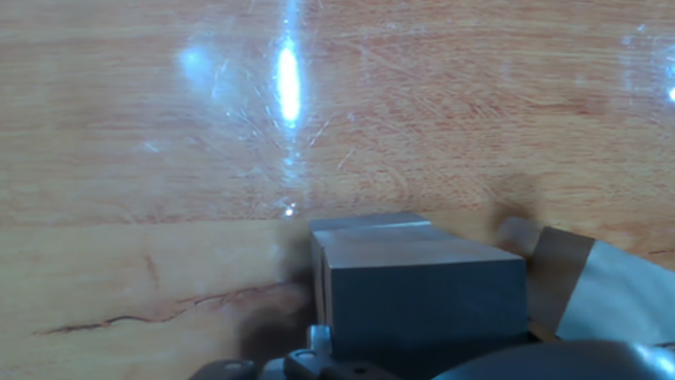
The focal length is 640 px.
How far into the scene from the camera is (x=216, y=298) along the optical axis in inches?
14.35

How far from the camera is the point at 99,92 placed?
0.352 metres

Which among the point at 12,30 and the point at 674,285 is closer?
the point at 674,285

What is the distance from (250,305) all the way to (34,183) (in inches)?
5.44

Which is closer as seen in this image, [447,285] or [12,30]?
[447,285]

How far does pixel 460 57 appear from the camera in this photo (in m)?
0.369

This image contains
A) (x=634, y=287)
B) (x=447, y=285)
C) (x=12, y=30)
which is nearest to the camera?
(x=447, y=285)

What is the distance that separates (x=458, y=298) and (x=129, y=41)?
0.255 meters

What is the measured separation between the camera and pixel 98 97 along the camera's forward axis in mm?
352

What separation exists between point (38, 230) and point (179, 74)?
117 millimetres

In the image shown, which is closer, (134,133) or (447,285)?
(447,285)

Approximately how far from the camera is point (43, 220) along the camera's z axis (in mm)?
353

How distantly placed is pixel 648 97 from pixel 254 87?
0.228 meters

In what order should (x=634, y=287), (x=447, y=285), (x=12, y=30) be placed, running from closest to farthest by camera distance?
(x=447, y=285) < (x=634, y=287) < (x=12, y=30)

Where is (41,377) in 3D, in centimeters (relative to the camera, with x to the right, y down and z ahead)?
(-16.7, 10.6, 35.7)

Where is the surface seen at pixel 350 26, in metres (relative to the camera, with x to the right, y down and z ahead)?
(0.008, -0.093, 0.362)

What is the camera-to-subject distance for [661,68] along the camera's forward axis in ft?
1.245

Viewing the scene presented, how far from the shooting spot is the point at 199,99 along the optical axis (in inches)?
14.06

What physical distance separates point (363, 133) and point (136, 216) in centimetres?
13.7

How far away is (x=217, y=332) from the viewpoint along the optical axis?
36.5 cm

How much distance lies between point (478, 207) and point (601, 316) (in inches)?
3.51

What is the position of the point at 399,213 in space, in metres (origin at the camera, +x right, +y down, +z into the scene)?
(0.035, 0.013, 0.367)

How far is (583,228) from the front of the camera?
0.381 metres
